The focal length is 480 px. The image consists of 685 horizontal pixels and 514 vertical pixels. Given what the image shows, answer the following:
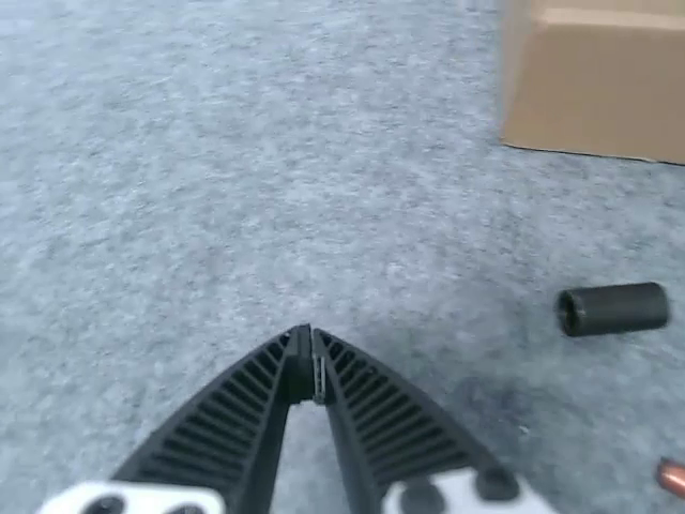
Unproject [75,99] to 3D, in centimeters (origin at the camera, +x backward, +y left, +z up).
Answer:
(-27.4, 15.0, 8.9)

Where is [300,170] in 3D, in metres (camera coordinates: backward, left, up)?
(-0.237, 0.020, 0.043)

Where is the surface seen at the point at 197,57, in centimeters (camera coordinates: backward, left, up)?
(-28.8, 8.5, 11.9)

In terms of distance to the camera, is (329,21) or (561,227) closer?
(561,227)

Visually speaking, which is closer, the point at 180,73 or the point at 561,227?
the point at 561,227

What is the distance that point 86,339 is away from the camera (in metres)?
0.20

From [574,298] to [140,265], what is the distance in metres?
0.18

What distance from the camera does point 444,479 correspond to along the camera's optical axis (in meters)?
0.08

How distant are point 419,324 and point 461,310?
19 mm

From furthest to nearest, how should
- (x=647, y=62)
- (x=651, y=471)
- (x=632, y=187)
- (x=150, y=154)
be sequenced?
(x=150, y=154)
(x=632, y=187)
(x=647, y=62)
(x=651, y=471)

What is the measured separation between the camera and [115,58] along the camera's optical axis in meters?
0.29

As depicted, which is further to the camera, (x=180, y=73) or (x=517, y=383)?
(x=180, y=73)

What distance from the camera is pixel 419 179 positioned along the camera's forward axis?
0.756 ft

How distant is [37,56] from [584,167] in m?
0.32

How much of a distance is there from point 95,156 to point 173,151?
0.04 metres

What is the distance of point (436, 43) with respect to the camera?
0.28 m

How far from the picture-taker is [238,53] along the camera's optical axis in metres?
0.29

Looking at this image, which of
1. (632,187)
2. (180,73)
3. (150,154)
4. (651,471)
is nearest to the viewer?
(651,471)

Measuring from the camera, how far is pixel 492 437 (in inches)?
6.63

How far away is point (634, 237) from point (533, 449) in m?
0.10

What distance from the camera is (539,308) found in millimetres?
192

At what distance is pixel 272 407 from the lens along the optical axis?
100 mm

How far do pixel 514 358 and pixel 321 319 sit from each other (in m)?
0.07
